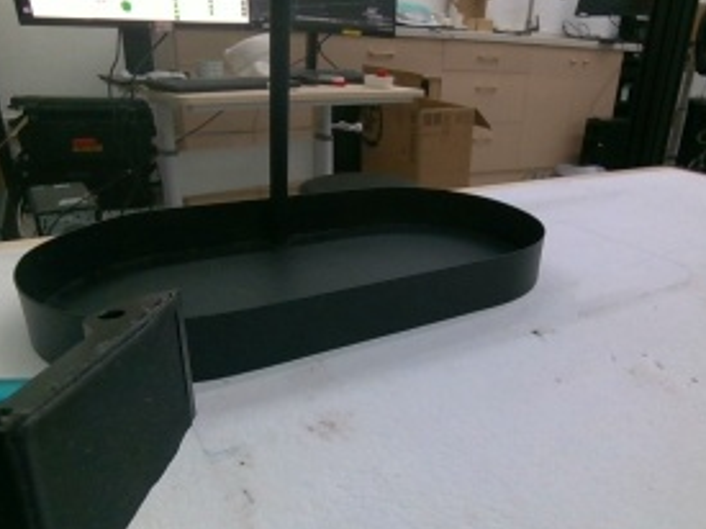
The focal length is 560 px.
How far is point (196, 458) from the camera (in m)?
0.192
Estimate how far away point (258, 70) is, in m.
1.710
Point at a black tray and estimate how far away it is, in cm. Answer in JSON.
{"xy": [311, 273], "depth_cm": 34.2}
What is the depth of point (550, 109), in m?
3.130
